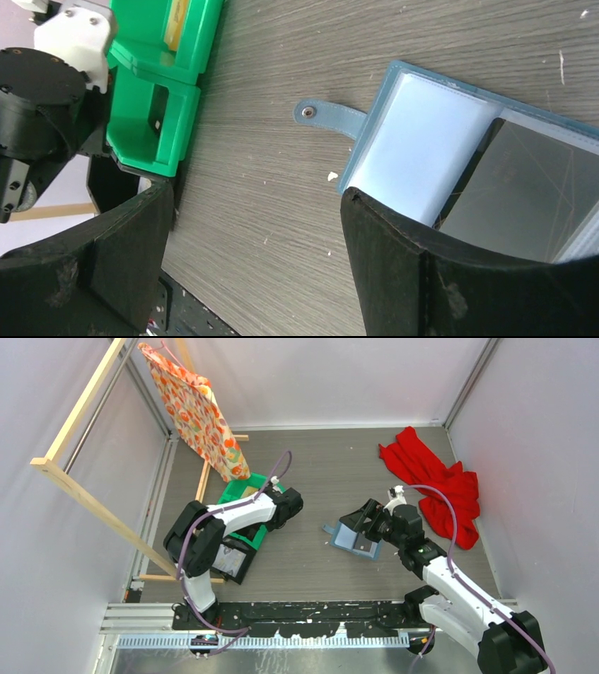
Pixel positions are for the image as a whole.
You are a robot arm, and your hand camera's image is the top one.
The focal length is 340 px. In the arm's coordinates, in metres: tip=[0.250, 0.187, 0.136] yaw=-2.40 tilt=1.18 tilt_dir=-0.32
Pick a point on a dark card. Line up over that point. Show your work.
Dark card: at (515, 187)
Where the gripper would land: (384, 186)
Gap right in the picture ≈ 0.073 m
Gap up in the picture ≈ 0.001 m
Picture right, in the arm's axes = (cos(yaw), sin(yaw)) = (cos(-2.40), sin(-2.40)) = (-0.737, -0.675)
Picture up, in the arm's axes = (-sin(yaw), cos(yaw)) = (0.675, -0.737)
Move = gap right * picture right + gap up * picture up = 0.073 * (-0.737, -0.675) + 0.001 * (0.675, -0.737) = (-0.053, -0.050) m
New position = tip + move = (0.250, 0.187) + (-0.053, -0.050) = (0.197, 0.137) m
Length of the move = sqrt((-0.053)^2 + (-0.050)^2) = 0.073 m
Lined up already (within 0.02 m)? 0.073 >= 0.02, so no
